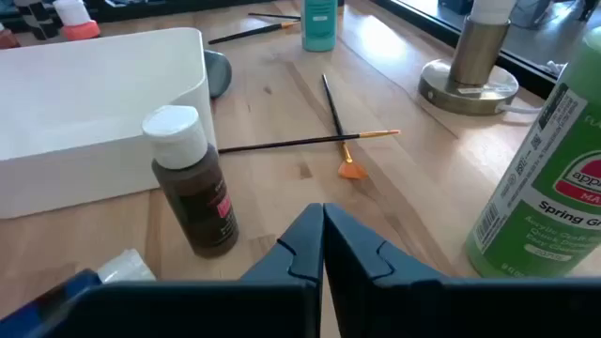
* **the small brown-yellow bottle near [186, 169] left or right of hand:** left
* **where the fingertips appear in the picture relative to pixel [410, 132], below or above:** below
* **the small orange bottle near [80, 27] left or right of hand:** left
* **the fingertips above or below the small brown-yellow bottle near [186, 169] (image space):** below
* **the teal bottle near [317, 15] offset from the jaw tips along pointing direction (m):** 0.348
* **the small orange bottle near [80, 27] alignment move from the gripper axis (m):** left: 0.247, up: 0.081
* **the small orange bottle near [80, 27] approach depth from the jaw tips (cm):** 26.2
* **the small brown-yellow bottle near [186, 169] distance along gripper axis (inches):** 1.8
